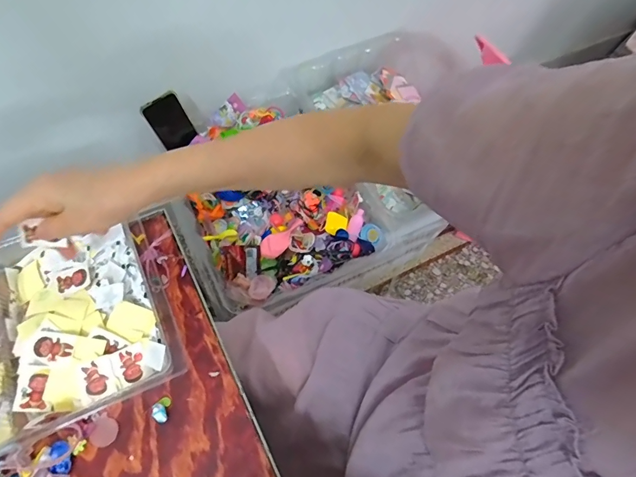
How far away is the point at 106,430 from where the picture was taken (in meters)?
0.361

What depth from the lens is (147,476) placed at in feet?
1.149

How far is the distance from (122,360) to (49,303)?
0.104 metres

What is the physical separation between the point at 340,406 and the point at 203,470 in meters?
0.185

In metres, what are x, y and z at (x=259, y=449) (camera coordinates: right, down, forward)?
(-0.059, 0.207, 0.373)

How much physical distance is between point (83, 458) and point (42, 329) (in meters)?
0.130

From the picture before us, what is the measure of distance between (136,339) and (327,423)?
0.858ft

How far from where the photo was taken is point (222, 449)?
1.201ft

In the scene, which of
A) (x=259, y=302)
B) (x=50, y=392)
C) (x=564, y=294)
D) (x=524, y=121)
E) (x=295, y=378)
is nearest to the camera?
(x=564, y=294)

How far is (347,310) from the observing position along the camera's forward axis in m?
0.525

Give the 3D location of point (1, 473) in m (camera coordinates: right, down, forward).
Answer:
(-0.286, 0.212, 0.321)

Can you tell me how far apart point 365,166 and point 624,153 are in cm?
20.9

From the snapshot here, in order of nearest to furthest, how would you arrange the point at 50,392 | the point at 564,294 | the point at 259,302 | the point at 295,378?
1. the point at 564,294
2. the point at 50,392
3. the point at 295,378
4. the point at 259,302

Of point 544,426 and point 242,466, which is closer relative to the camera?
point 544,426

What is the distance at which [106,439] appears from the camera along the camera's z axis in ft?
1.173

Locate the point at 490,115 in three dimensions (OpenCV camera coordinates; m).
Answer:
(0.110, -0.080, 0.260)

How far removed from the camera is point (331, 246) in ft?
2.357

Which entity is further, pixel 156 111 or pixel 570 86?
pixel 156 111

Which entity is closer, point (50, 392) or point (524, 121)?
point (524, 121)

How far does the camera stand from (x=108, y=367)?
350 millimetres

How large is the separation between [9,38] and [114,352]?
675mm

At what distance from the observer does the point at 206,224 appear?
2.401 feet

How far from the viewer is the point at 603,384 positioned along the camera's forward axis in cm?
19.3
